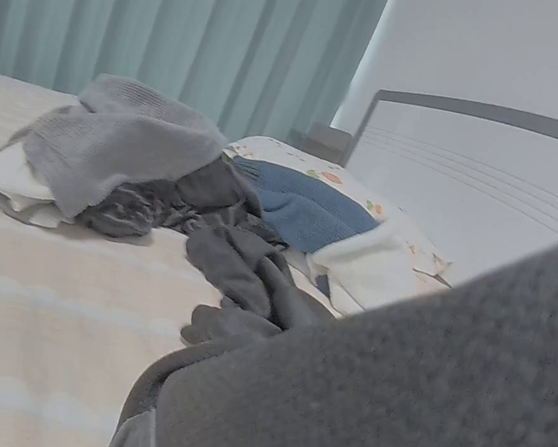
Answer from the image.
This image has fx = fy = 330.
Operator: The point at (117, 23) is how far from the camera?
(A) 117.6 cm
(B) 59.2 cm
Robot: A
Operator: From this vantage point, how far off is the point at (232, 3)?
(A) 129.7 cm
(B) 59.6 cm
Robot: A
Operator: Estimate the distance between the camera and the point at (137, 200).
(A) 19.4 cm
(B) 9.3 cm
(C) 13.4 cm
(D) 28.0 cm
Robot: D
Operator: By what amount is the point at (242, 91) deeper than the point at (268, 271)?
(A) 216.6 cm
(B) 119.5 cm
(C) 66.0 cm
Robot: B
